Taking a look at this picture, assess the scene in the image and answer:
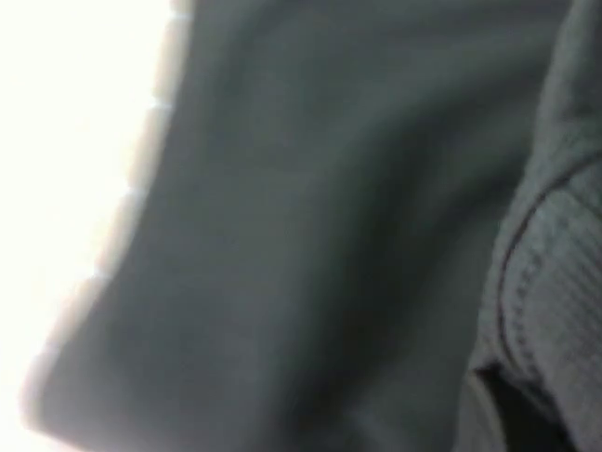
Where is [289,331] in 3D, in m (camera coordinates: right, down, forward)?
(-0.004, 0.040, 0.320)

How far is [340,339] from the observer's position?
309 millimetres

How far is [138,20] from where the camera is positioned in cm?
37.0

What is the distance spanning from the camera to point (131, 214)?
1.187 feet

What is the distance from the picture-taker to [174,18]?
14.36 inches

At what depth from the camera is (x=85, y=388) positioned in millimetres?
357

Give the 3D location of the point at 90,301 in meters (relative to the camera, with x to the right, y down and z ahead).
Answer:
(-0.092, 0.033, 0.362)

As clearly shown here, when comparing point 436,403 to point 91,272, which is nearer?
point 436,403

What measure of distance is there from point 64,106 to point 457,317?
0.200 m

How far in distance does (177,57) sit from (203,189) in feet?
0.206

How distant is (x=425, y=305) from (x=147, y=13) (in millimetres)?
179

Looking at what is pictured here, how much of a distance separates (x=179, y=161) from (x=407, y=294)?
11.0cm

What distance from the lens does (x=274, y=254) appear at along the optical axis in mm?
328

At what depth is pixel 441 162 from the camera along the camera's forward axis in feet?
1.016

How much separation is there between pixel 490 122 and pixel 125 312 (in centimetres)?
16.7

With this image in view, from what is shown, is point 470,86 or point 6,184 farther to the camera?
point 6,184

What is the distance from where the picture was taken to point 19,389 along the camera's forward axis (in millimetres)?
369

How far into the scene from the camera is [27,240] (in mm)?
377

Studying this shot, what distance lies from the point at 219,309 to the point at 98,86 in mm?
119

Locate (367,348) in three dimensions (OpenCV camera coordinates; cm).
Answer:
(2.4, 4.4, 30.6)
